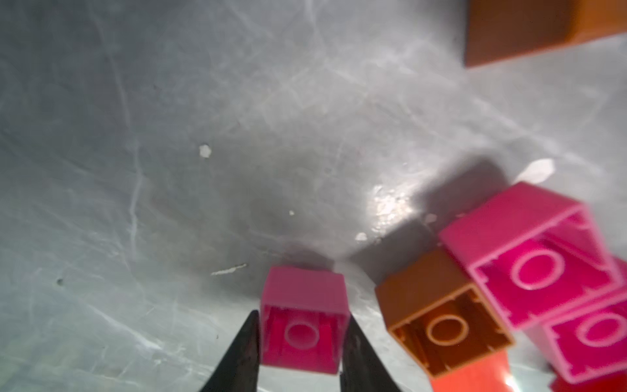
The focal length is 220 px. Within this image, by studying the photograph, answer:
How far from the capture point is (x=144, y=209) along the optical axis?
0.095 meters

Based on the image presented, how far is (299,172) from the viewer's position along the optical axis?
85mm

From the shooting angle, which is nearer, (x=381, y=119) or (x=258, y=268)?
(x=381, y=119)

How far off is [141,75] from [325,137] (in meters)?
0.068

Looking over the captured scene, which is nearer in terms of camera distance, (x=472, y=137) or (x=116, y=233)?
(x=472, y=137)

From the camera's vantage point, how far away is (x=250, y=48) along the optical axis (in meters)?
0.072

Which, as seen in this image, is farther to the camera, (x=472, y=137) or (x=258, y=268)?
(x=258, y=268)

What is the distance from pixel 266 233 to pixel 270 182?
0.072 ft

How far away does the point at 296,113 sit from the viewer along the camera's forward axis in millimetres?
78

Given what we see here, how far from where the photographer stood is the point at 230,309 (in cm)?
11.1

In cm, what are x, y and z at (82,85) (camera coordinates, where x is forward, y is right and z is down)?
(8.0, -8.1, -3.8)

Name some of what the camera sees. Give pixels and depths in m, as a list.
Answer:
- small pink lego [306,319]: 0.080 m

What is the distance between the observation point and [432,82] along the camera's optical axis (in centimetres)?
7.2

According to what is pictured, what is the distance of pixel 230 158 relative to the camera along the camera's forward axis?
0.279ft

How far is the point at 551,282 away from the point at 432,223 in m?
0.035

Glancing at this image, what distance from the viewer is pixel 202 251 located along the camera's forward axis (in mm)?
100

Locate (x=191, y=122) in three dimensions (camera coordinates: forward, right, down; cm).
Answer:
(8.1, -4.2, -2.6)
